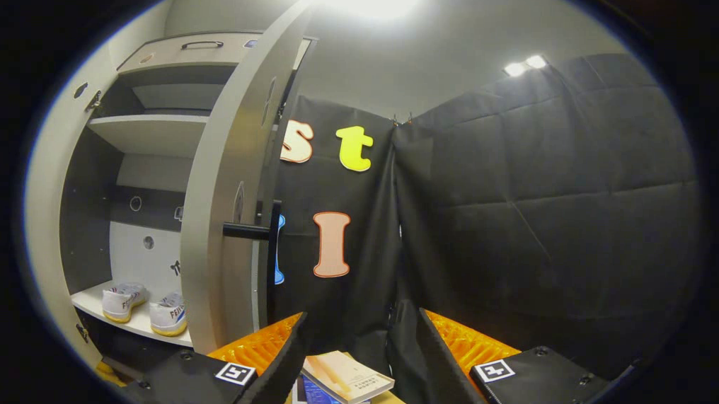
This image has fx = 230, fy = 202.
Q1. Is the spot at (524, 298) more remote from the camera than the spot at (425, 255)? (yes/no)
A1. No

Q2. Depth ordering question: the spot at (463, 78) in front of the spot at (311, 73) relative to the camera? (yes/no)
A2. No

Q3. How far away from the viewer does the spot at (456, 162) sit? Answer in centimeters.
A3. 81.2

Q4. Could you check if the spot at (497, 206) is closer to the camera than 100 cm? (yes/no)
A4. Yes

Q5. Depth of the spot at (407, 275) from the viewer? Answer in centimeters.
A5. 95.8

